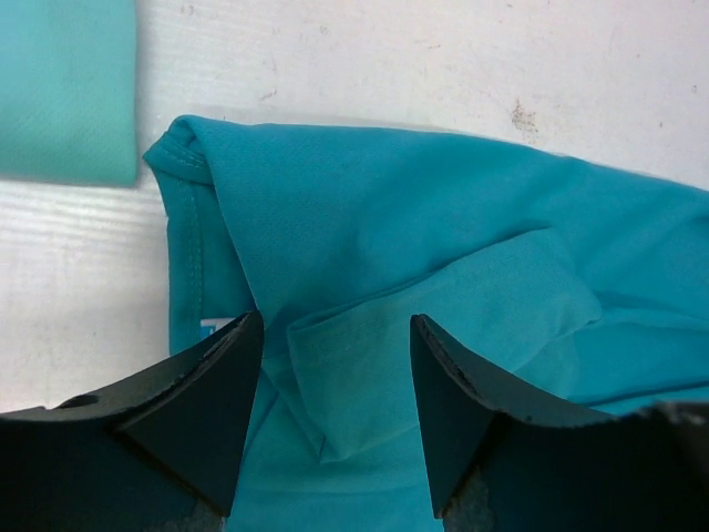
Ignoring left-right and up-down, how far ahead of the fingers along the approach axis is the teal t-shirt near (562, 265)? (Unit: cm)
Answer: 5.8 cm
If you want to line up with the teal t-shirt near (562, 265), is it a left or a right move?
Answer: right
